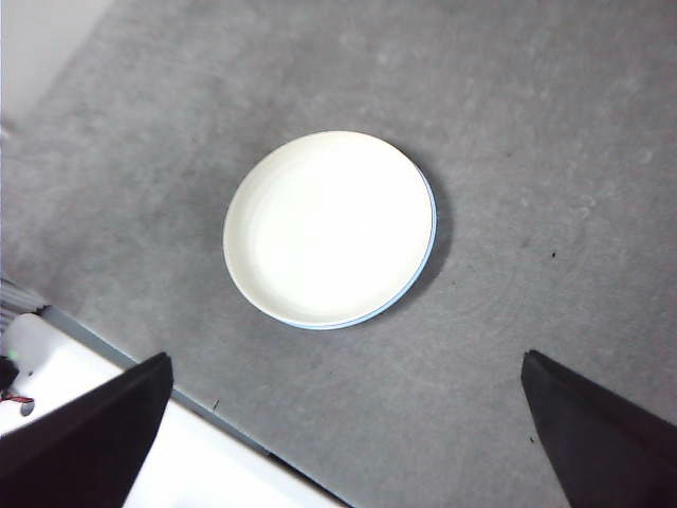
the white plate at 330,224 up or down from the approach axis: Down
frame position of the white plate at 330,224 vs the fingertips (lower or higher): Higher
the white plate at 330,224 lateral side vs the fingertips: Left
